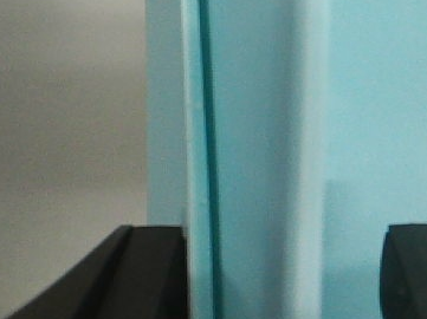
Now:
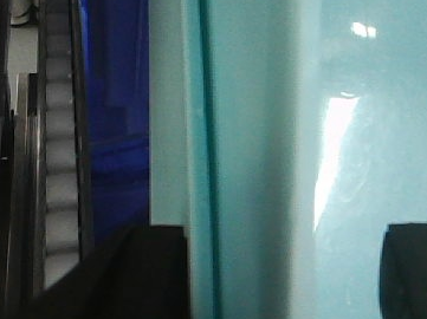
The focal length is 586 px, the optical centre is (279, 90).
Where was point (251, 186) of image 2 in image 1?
[249, 165]
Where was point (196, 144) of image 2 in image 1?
[194, 125]
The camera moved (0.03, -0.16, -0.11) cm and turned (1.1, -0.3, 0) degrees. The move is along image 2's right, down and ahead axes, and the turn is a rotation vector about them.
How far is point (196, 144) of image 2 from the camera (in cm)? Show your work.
Same point in image 1: (194, 125)
Lens distortion: small
Without the rotation = (194, 125) rotated by (-1.1, 0.3, 0) degrees = (197, 136)
Parallax in y = 136 - 144 = -8 px, too small to triangulate
Depth: about 11.7 cm
